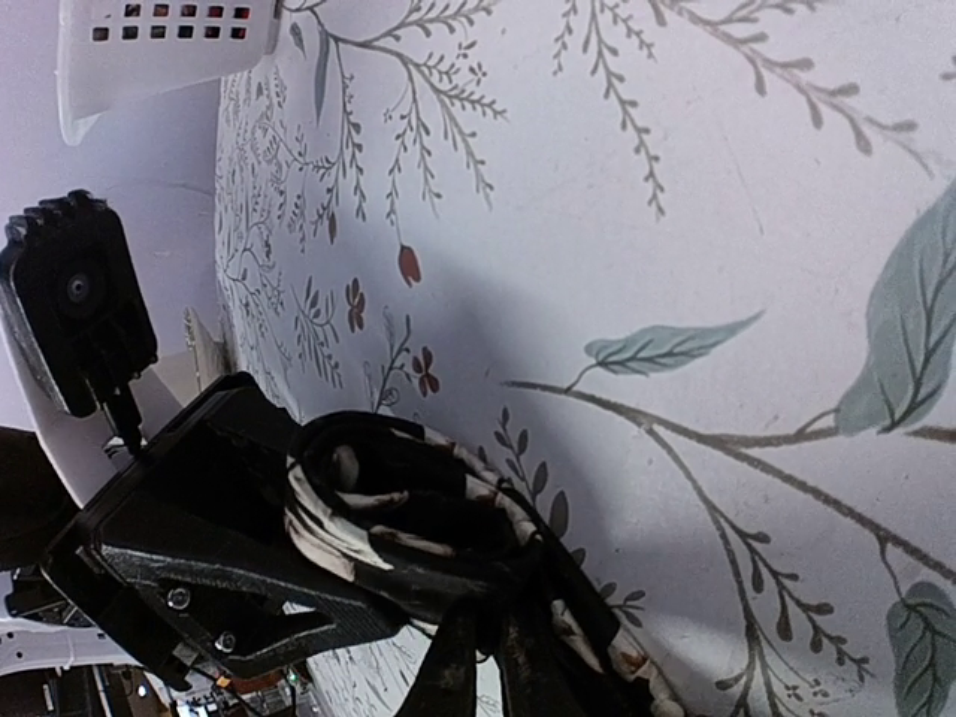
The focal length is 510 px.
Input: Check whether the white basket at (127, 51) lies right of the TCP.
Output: No.
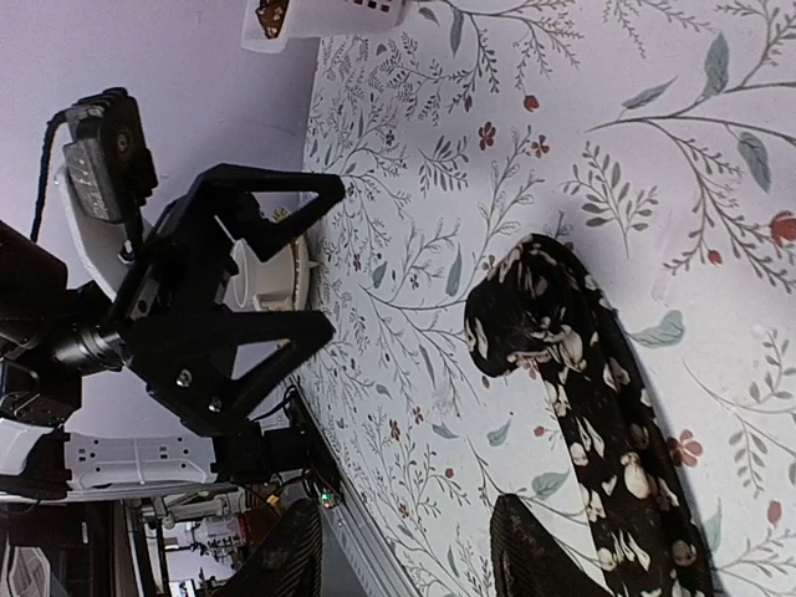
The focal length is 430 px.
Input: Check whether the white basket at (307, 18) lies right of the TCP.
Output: No.
